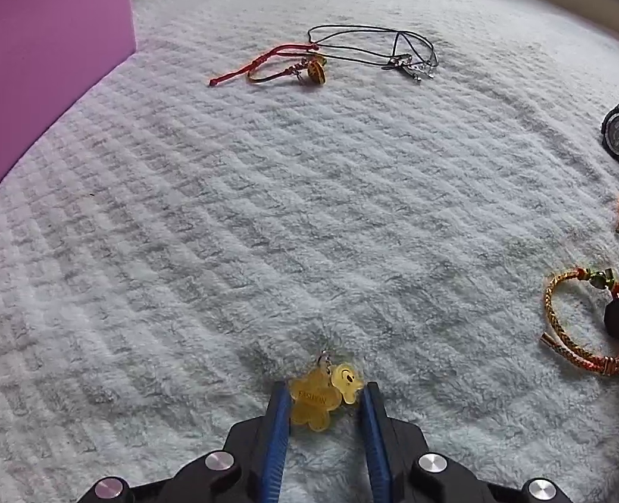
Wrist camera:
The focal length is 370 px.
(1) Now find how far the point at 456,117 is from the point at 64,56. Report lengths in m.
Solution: About 0.320 metres, straight-line.
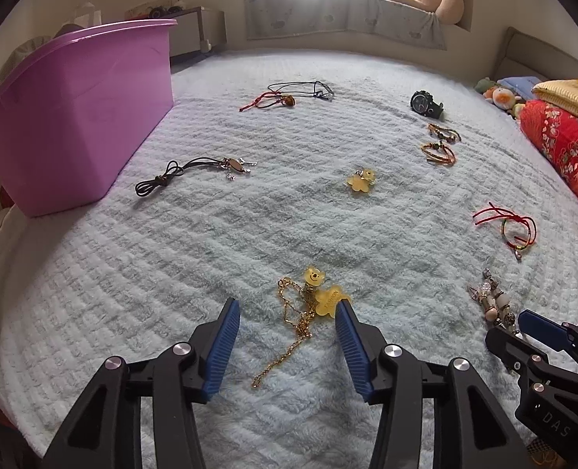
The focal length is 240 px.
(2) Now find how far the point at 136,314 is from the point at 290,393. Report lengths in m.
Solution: About 0.104 metres, straight-line.
